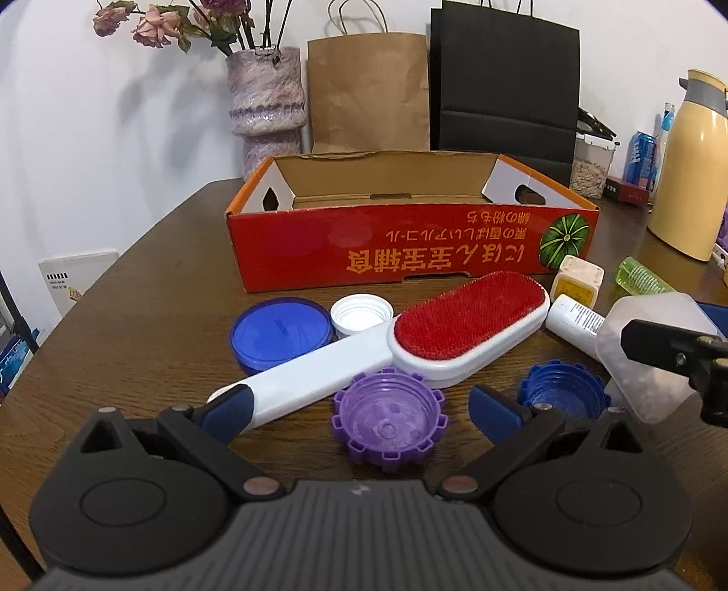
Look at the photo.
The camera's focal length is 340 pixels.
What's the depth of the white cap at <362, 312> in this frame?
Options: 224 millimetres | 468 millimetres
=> 224 millimetres
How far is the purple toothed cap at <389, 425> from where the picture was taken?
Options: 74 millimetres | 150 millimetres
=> 150 millimetres
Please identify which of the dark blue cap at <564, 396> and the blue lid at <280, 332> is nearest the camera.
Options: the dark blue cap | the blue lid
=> the dark blue cap
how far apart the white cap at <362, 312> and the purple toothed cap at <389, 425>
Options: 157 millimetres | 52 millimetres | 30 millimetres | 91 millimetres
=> 91 millimetres
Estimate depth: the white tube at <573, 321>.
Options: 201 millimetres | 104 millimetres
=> 201 millimetres
